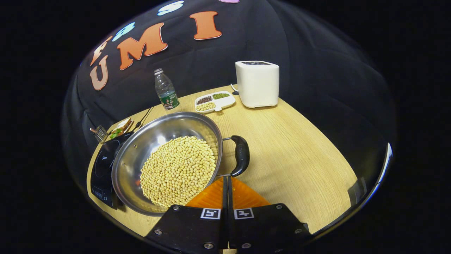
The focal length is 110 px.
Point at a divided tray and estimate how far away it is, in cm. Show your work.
Position in the image: (215, 101)
Endpoints: (194, 107), (234, 97)
Apparent size = sqrt((234 - 194)^2 + (107 - 97)^2) = 41 px
Real size: about 15.6 cm
Depth = focal length * real size / apparent size = 110 * 15.6 / 41 = 41.9 cm
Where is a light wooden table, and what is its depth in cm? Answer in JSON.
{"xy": [295, 155], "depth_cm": 20.1}
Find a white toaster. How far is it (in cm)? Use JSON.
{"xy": [257, 83], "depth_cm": 29.8}
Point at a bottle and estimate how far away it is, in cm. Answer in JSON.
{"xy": [165, 90], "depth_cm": 30.3}
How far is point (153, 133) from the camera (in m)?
0.26
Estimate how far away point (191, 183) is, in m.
0.18
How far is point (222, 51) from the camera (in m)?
0.51
